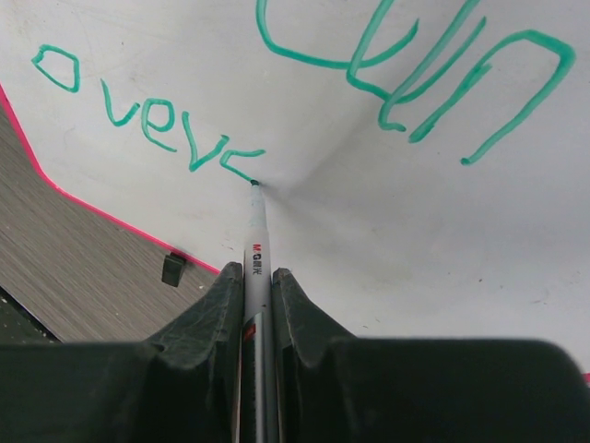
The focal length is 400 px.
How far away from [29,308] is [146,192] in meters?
0.191

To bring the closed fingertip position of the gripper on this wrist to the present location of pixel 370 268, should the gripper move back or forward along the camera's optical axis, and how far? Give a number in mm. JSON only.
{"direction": "forward", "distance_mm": 58}

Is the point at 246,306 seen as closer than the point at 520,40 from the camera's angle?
No

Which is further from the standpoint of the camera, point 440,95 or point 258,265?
point 258,265

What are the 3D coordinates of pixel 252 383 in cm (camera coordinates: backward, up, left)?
(-9.8, -4.0, 1.1)

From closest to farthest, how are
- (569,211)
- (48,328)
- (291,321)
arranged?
(291,321) → (569,211) → (48,328)

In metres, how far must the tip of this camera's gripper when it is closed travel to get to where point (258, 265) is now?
0.009

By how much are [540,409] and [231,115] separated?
145 millimetres

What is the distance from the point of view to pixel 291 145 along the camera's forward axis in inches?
6.26

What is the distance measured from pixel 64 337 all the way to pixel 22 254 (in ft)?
0.262

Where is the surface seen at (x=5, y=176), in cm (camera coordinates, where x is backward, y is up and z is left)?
(-30.4, 3.6, 23.5)

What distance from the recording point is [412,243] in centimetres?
17.8

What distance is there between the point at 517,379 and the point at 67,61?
19.8cm

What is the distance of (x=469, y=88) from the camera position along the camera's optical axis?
0.381 ft

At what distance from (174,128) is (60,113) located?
0.074 m

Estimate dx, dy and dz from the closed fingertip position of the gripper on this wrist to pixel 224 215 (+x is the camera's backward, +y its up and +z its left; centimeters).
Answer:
(-7.2, 2.3, 2.5)

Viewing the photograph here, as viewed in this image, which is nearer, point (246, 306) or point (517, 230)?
point (246, 306)

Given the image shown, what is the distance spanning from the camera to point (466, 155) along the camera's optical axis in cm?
13.3

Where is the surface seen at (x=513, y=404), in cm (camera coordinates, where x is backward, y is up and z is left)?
(-3.2, -1.4, -1.7)

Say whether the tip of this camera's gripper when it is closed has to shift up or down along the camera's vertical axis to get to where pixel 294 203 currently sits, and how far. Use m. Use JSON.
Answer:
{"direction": "up", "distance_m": 0.028}

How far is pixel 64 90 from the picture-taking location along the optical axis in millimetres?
185

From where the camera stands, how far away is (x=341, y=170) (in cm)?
16.0

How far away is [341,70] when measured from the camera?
12.6 cm

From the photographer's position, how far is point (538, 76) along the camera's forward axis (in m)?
0.107

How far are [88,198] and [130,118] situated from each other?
0.116 m

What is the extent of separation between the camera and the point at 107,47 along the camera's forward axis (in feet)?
0.503

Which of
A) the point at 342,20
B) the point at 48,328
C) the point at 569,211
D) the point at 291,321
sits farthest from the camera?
the point at 48,328
